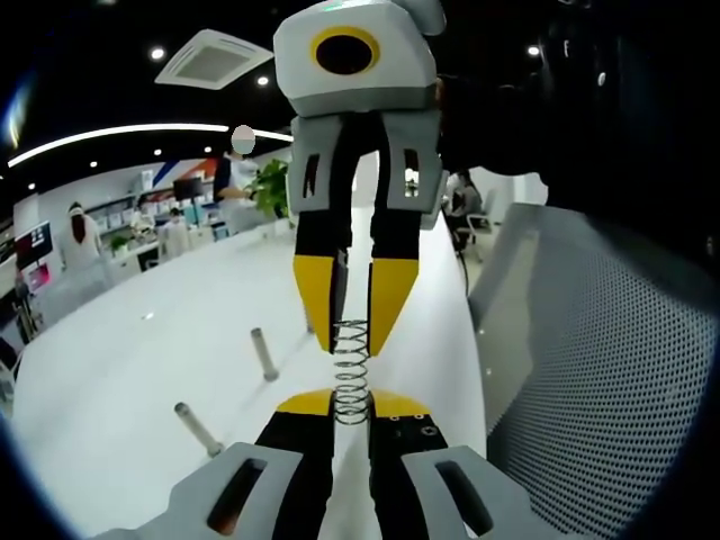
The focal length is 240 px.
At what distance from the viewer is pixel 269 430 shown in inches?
2.54

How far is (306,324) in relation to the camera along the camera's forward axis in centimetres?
31.5

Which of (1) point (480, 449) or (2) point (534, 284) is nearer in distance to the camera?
(1) point (480, 449)

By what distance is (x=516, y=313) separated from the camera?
22.7 centimetres

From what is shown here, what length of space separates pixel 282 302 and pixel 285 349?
0.460 feet

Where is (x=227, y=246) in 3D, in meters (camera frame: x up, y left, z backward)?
(0.146, 0.614, -1.001)

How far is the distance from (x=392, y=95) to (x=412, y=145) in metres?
0.029

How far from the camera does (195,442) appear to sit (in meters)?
0.132

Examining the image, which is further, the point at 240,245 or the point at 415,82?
the point at 240,245

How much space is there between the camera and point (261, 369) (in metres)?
0.234

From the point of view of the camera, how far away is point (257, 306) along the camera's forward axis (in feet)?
1.257

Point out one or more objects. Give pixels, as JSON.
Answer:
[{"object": "spring", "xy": [351, 377]}]

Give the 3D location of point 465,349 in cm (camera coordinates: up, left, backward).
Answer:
(-8.1, -12.1, -24.0)

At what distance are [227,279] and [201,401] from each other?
16.48 inches

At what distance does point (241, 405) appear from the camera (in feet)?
0.600

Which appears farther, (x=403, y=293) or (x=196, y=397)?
(x=196, y=397)

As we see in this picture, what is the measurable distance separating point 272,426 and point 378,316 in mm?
63

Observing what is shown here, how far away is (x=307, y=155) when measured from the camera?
114 mm
